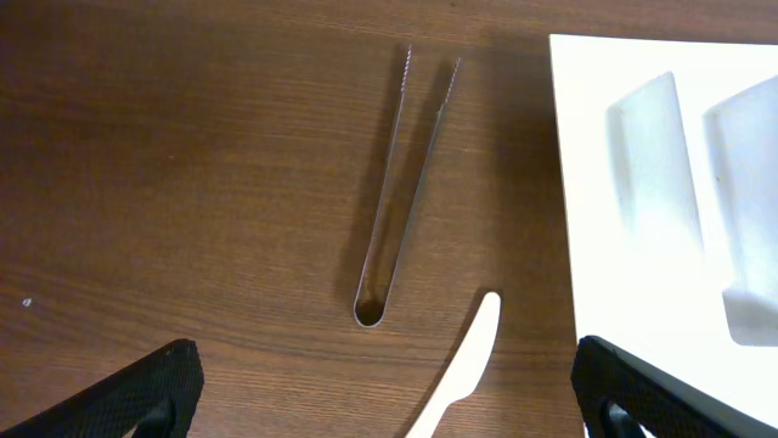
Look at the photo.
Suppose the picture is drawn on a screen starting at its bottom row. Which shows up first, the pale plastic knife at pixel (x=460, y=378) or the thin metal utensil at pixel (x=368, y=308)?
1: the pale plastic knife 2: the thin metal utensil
1
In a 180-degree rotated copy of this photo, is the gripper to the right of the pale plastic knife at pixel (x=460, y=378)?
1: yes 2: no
1
